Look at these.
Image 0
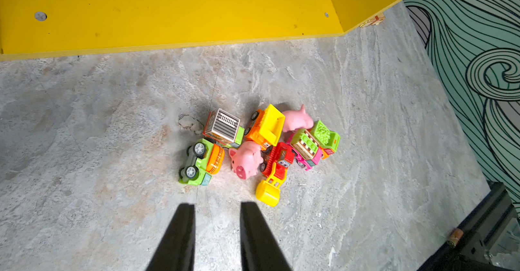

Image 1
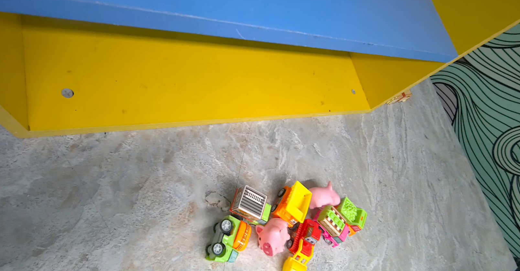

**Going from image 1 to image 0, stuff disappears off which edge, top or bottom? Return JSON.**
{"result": "top"}

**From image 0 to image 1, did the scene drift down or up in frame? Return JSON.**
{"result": "down"}

